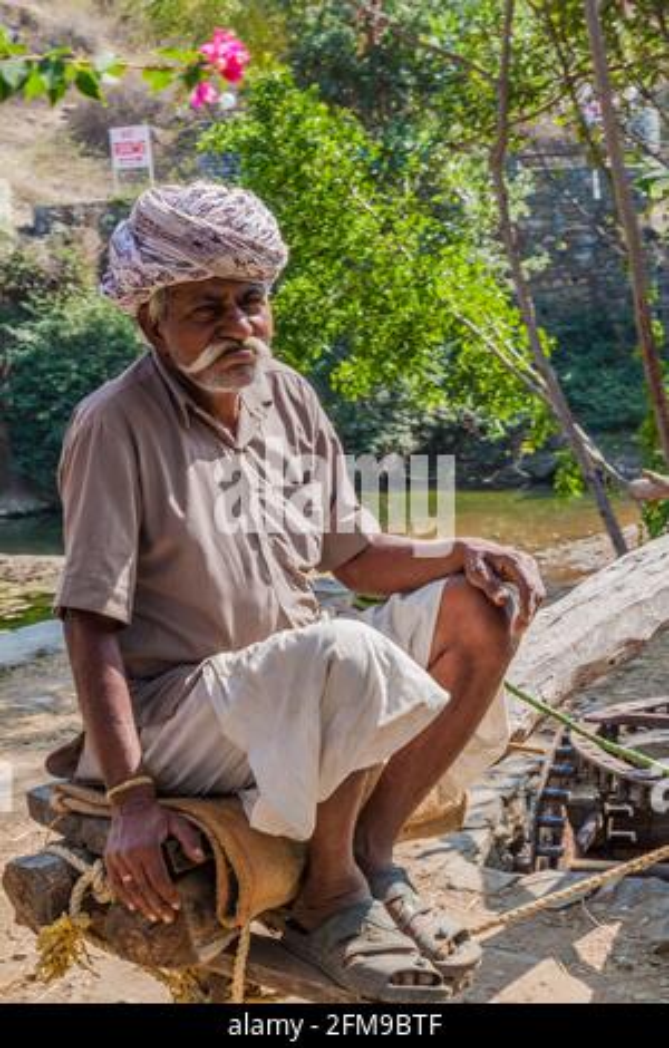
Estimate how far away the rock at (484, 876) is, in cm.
439.1
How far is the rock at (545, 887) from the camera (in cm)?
441.4
